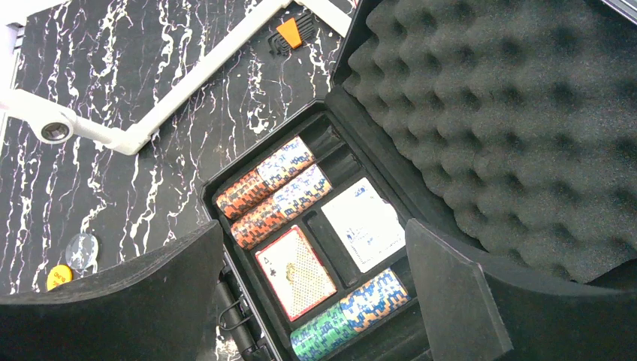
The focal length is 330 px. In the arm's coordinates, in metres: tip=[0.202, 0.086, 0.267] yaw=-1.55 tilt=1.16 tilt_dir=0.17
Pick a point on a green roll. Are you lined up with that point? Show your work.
Green roll: pixel (326, 332)
Going straight down, the gripper lands at: (380, 251)
Offset right in the image ~ -0.059 m
Offset up in the image ~ -0.084 m
Image right, in the arm's axes = (cos(yaw), sin(yaw)) = (cos(-1.55), sin(-1.55)) = (0.021, -1.000)
Image up, in the arm's axes = (-sin(yaw), cos(yaw)) = (1.000, 0.021)
Move = offset right * image right + offset up * image up = -0.059 * (0.021, -1.000) + (-0.084) * (1.000, 0.021) = (-0.085, 0.057) m
Goal = tip + move = (0.202, 0.086) + (-0.085, 0.057) = (0.117, 0.143) m
Length of the move = sqrt((-0.085)**2 + 0.057**2) = 0.102 m
Lined up (within 0.02 m)? 0.102 >= 0.02, so no
